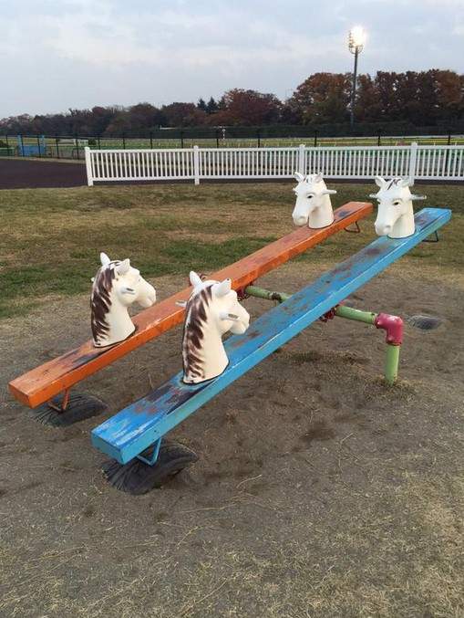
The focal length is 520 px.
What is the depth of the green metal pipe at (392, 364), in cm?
356.1
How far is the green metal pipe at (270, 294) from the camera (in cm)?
429.5
